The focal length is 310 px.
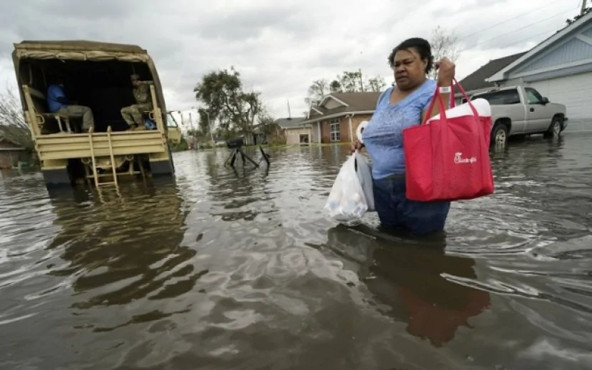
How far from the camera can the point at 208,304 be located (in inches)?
71.1

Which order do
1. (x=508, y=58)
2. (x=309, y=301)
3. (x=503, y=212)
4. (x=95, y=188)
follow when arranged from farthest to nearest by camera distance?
(x=508, y=58)
(x=95, y=188)
(x=503, y=212)
(x=309, y=301)

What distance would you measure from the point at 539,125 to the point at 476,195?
11694 millimetres

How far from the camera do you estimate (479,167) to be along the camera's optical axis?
1.97m

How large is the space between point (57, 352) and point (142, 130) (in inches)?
267

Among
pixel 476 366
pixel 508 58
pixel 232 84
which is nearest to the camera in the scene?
pixel 476 366

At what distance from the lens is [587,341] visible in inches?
51.2

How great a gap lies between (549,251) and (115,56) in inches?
307

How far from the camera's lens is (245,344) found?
1434mm

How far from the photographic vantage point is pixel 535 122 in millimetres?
10664

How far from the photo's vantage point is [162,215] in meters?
4.05

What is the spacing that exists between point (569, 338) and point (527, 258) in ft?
3.01

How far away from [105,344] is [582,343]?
2.12 m

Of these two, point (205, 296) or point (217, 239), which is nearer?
point (205, 296)

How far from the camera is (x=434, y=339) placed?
137cm

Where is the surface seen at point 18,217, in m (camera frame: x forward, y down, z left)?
(4.48, 0.46, 4.01)

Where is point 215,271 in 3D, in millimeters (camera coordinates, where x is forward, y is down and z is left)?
(2264, 630, 586)

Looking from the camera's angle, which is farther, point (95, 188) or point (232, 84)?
point (232, 84)

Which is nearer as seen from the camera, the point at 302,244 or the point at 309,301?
the point at 309,301

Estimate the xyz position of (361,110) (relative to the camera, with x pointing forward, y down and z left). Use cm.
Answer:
(2580, -617, -549)

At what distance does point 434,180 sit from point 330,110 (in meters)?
27.9

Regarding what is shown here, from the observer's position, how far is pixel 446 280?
190cm

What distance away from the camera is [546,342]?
51.6 inches
